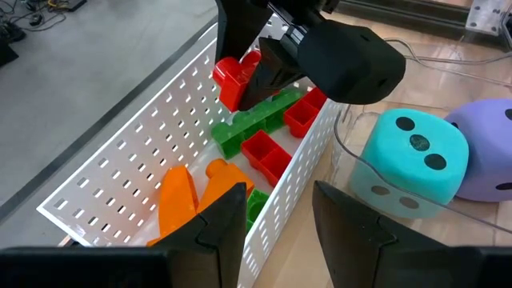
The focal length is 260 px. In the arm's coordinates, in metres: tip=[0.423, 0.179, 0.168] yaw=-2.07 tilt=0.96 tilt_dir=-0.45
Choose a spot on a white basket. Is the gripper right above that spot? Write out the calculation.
White basket: at (102, 205)
Going straight down, the gripper lands at: (281, 268)
Gap right in the picture ~ -0.154 m
Gap up in the picture ~ 0.039 m
Picture right, in the arm's axes = (cos(yaw), sin(yaw)) = (cos(-2.07), sin(-2.07)) = (-0.479, -0.878)
Picture up, in the arm's axes = (-sin(yaw), cos(yaw)) = (0.878, -0.479)
Move = gap right * picture right + gap up * picture up = -0.154 * (-0.479, -0.878) + 0.039 * (0.878, -0.479) = (0.108, 0.117) m
Goal = tip + move = (0.423, 0.179) + (0.108, 0.117) = (0.531, 0.296) m
Length of the move = sqrt(0.108**2 + 0.117**2) = 0.159 m
Lined up (within 0.02 m)? 0.159 >= 0.02, so no
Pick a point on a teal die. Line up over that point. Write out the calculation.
Teal die: at (417, 150)
Going straight down, the gripper lands at: (281, 268)
Gap right in the picture ~ 0.123 m
Gap up in the picture ~ 0.080 m
Picture right, in the arm's axes = (cos(yaw), sin(yaw)) = (cos(-2.07), sin(-2.07)) = (-0.479, -0.878)
Picture up, in the arm's axes = (-sin(yaw), cos(yaw)) = (0.878, -0.479)
Move = gap right * picture right + gap up * picture up = 0.123 * (-0.479, -0.878) + 0.080 * (0.878, -0.479) = (0.011, -0.146) m
Goal = tip + move = (0.423, 0.179) + (0.011, -0.146) = (0.434, 0.033) m
Length of the move = sqrt(0.011**2 + (-0.146)**2) = 0.146 m
Lined up to begin with (within 0.02 m)? 0.146 >= 0.02, so no
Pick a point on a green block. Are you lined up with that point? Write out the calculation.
Green block: at (254, 120)
Going straight down, the gripper lands at: (281, 268)
Gap right in the picture ~ -0.025 m
Gap up in the picture ~ 0.163 m
Picture right, in the arm's axes = (cos(yaw), sin(yaw)) = (cos(-2.07), sin(-2.07)) = (-0.479, -0.878)
Picture up, in the arm's axes = (-sin(yaw), cos(yaw)) = (0.878, -0.479)
Move = gap right * picture right + gap up * picture up = -0.025 * (-0.479, -0.878) + 0.163 * (0.878, -0.479) = (0.155, -0.056) m
Goal = tip + move = (0.423, 0.179) + (0.155, -0.056) = (0.578, 0.123) m
Length of the move = sqrt(0.155**2 + (-0.056)**2) = 0.165 m
Lined up (within 0.02 m)? 0.165 >= 0.02, so no
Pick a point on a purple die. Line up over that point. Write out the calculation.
Purple die: at (482, 118)
Going straight down, the gripper lands at: (281, 268)
Gap right in the picture ~ 0.195 m
Gap up in the picture ~ 0.113 m
Picture right, in the arm's axes = (cos(yaw), sin(yaw)) = (cos(-2.07), sin(-2.07)) = (-0.479, -0.878)
Picture up, in the arm's axes = (-sin(yaw), cos(yaw)) = (0.878, -0.479)
Move = gap right * picture right + gap up * picture up = 0.195 * (-0.479, -0.878) + 0.113 * (0.878, -0.479) = (0.006, -0.225) m
Goal = tip + move = (0.423, 0.179) + (0.006, -0.225) = (0.429, -0.046) m
Length of the move = sqrt(0.006**2 + (-0.225)**2) = 0.225 m
Lined up to begin with (within 0.02 m)? 0.225 >= 0.02, so no
